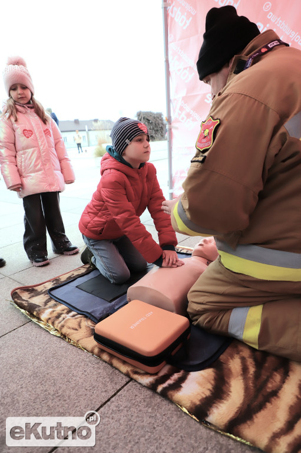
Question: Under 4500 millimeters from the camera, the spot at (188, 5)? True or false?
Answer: True

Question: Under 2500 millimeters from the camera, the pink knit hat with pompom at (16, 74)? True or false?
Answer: True

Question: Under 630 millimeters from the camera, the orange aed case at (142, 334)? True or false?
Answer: False

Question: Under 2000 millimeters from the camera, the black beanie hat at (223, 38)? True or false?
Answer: True

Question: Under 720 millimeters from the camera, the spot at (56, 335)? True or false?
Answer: False

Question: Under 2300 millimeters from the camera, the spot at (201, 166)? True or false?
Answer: True

